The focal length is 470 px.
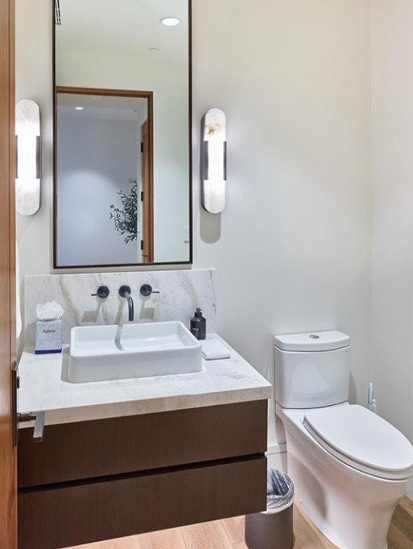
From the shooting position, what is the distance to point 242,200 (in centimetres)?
225

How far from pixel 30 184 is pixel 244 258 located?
1.02m

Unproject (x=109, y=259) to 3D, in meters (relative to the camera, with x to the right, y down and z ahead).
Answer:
(-0.43, -0.07, 2.07)

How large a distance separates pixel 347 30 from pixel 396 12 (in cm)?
24

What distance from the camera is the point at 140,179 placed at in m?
2.08

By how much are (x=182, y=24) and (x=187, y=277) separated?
115 centimetres

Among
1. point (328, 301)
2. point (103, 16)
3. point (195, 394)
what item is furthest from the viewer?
point (328, 301)

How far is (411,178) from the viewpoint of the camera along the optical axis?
85.5 inches

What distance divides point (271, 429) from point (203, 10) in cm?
205

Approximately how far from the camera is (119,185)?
2050mm

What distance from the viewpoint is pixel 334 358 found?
7.44 ft

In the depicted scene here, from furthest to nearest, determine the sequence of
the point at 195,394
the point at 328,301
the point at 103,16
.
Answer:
the point at 328,301, the point at 103,16, the point at 195,394

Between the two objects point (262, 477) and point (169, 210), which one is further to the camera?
point (169, 210)

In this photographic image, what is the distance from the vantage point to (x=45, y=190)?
199 centimetres

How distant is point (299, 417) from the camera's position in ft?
7.08

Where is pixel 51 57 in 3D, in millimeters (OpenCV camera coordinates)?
(-656, -918, 1968)

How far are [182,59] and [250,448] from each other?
65.9 inches

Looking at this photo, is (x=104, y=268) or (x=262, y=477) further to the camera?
(x=104, y=268)

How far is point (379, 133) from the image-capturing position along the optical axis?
7.80ft

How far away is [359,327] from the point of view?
249cm

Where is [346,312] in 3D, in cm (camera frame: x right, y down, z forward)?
(74, 20, 246)

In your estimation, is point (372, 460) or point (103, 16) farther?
point (103, 16)

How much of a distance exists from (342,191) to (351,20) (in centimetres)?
87
